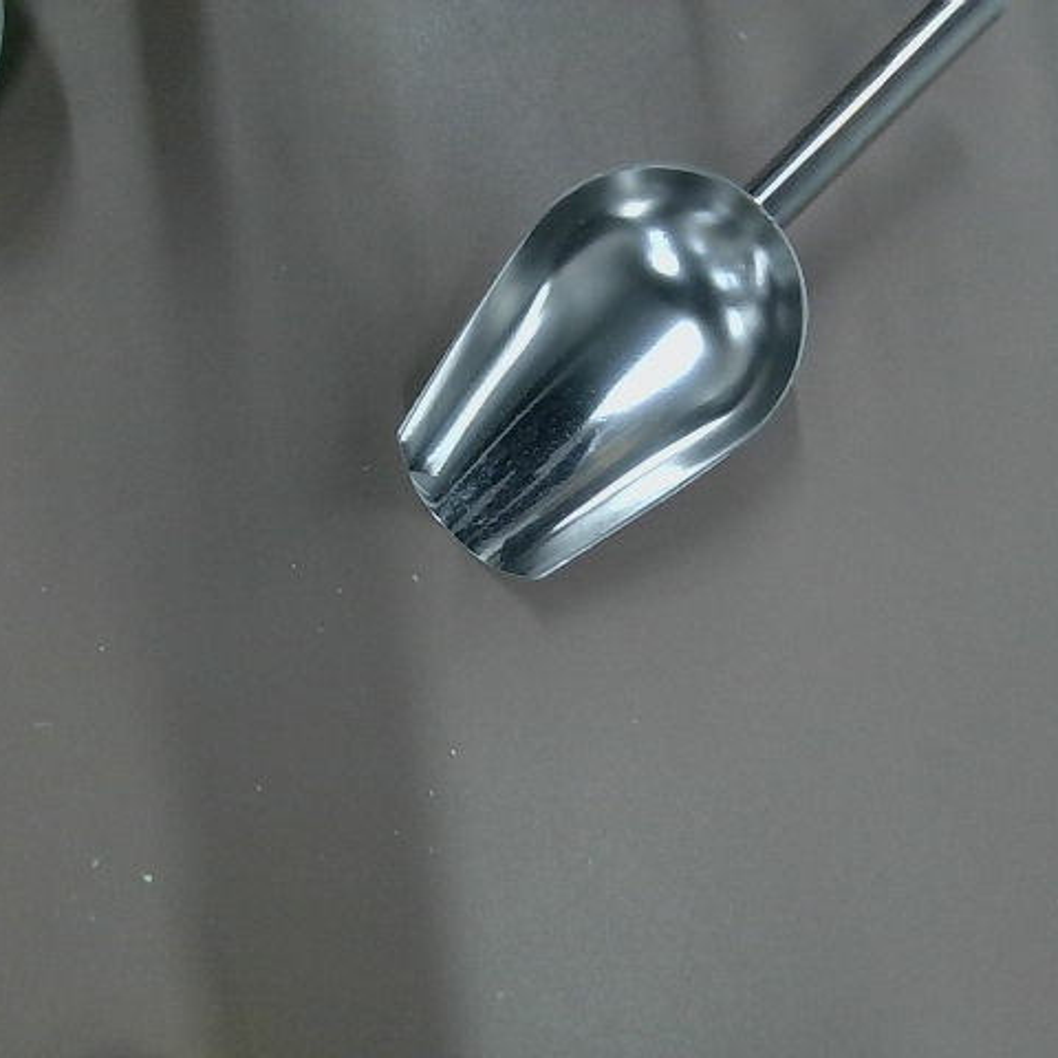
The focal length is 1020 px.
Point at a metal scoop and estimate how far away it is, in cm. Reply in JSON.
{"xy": [633, 342], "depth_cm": 33.3}
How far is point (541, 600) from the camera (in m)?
0.36
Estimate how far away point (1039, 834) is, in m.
0.36
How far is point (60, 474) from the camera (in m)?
0.37
